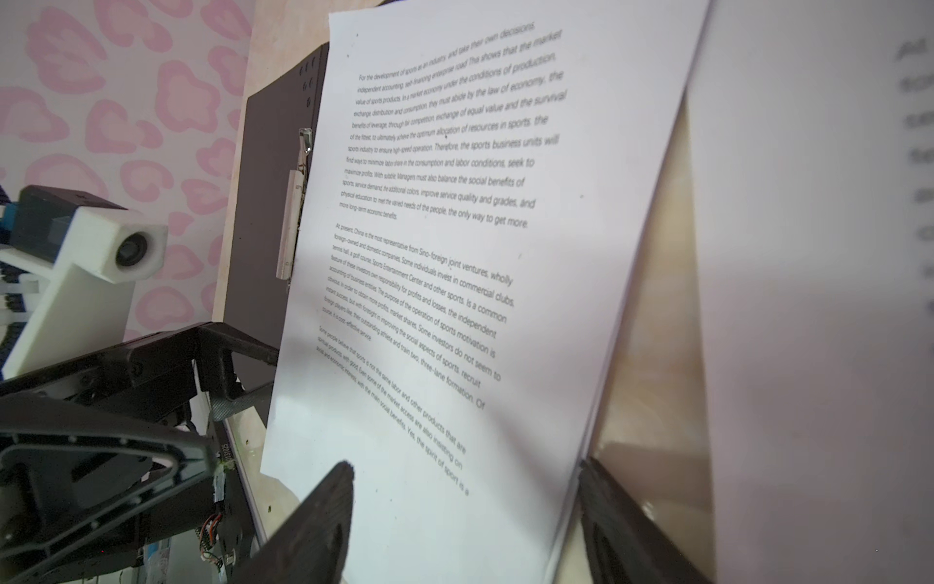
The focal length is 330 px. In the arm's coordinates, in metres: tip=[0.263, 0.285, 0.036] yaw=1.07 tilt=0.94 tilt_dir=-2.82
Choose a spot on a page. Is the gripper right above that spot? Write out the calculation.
Page: at (497, 114)
Spot straight below the gripper: (514, 456)
Offset right in the image ~ -0.002 m
Offset up in the image ~ 0.119 m
Image right, in the arm's axes = (cos(yaw), sin(yaw)) = (cos(1.07), sin(1.07)) = (0.480, 0.877)
Image up, in the arm's axes = (-sin(yaw), cos(yaw)) = (-0.877, 0.480)
Move = offset right * image right + offset up * image up = -0.002 * (0.480, 0.877) + 0.119 * (-0.877, 0.480) = (-0.105, 0.055) m
Goal = tip + move = (0.263, 0.285) + (-0.105, 0.055) = (0.158, 0.340) m
Length of the move = sqrt((-0.105)**2 + 0.055**2) = 0.119 m
Lined up (within 0.02 m)? 0.119 >= 0.02, so no
